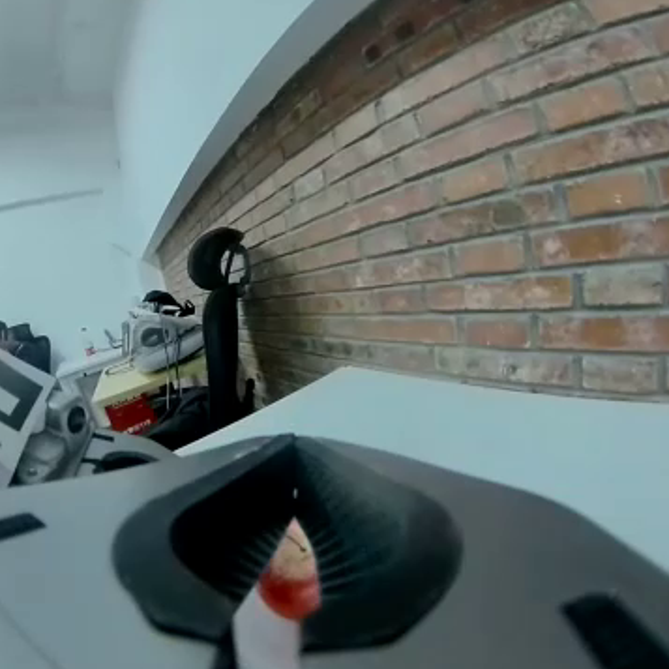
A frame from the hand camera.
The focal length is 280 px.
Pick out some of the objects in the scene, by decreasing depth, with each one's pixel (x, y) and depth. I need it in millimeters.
1. red box: [133, 416]; 1654 mm
2. black office chair: [218, 263]; 739 mm

